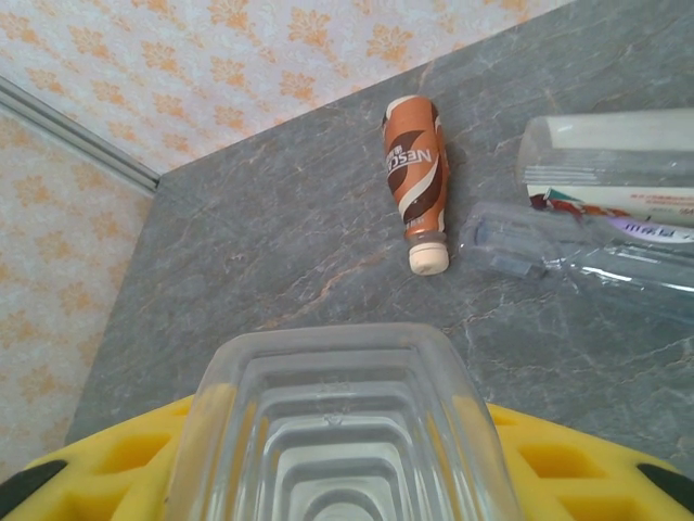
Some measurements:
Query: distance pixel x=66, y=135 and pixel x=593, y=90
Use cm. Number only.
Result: 78.4
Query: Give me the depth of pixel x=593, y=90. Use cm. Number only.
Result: 35.7
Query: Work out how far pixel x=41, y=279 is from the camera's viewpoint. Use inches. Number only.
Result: 26.9
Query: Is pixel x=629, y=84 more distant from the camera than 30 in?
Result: No
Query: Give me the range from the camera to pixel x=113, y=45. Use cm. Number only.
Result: 56.0
